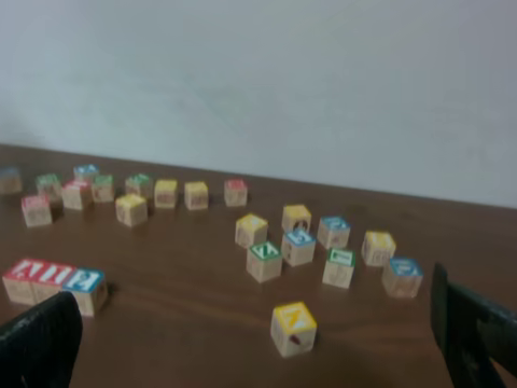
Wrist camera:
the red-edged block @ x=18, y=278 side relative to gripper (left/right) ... left
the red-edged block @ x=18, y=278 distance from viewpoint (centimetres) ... 32.9
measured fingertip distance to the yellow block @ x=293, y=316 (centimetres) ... 23.1
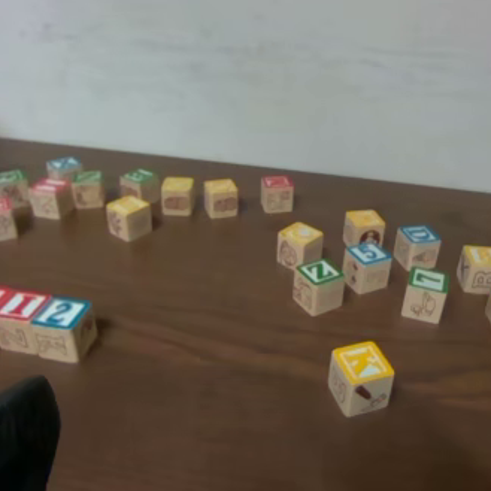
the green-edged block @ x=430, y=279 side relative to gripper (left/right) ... right
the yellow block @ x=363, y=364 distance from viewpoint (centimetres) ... 29.8
